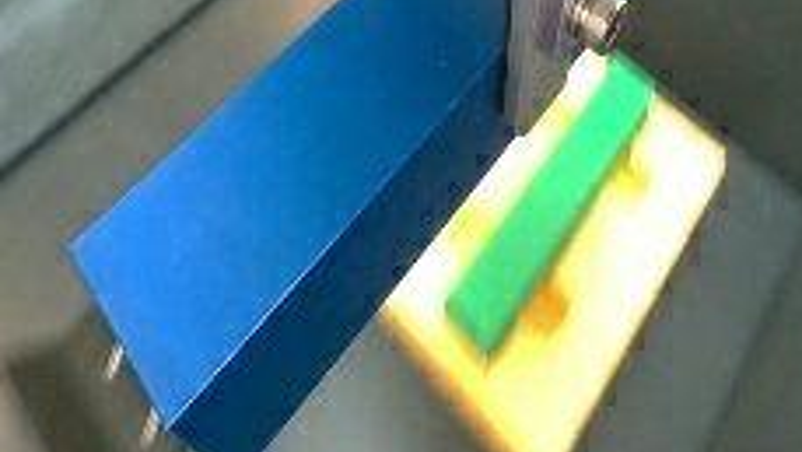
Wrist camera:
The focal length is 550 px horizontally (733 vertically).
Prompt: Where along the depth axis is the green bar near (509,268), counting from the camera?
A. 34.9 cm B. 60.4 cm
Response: A.

